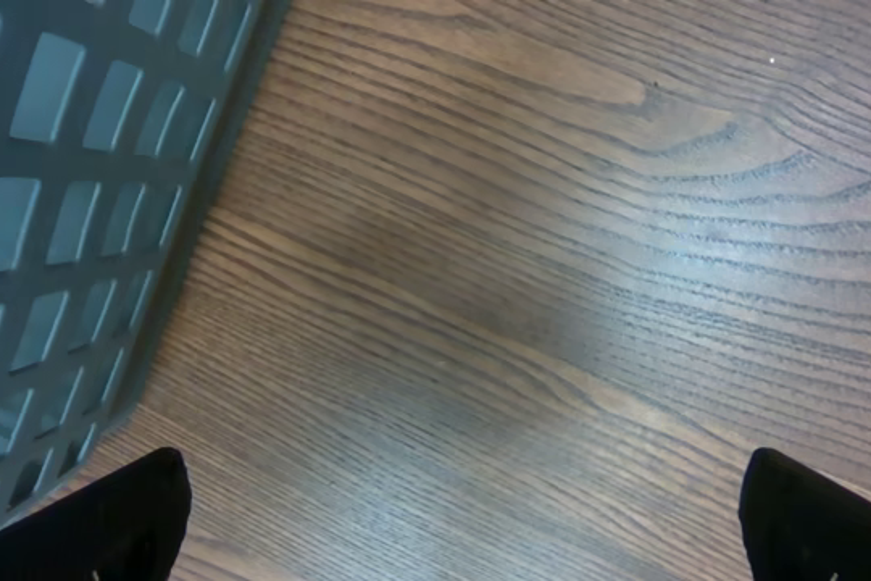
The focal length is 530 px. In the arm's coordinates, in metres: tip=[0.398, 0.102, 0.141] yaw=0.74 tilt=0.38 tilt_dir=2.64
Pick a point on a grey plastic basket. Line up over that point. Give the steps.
Grey plastic basket: pixel (97, 87)
Spot straight below the gripper: (496, 335)
Offset right in the picture ≈ -0.106 m
Offset up in the picture ≈ 0.084 m
Picture right, in the arm's axes = (cos(yaw), sin(yaw)) = (cos(0.74), sin(0.74)) = (0.738, 0.674)
Picture up, in the arm's axes = (-sin(yaw), cos(yaw)) = (-0.674, 0.738)
Move = offset right * picture right + offset up * picture up = -0.106 * (0.738, 0.674) + 0.084 * (-0.674, 0.738) = (-0.135, -0.009) m
Goal = tip + move = (0.398, 0.102) + (-0.135, -0.009) = (0.263, 0.093) m
Length of the move = sqrt((-0.135)^2 + (-0.009)^2) = 0.135 m
Lined up before moving (within 0.02 m)? 0.135 >= 0.02, so no
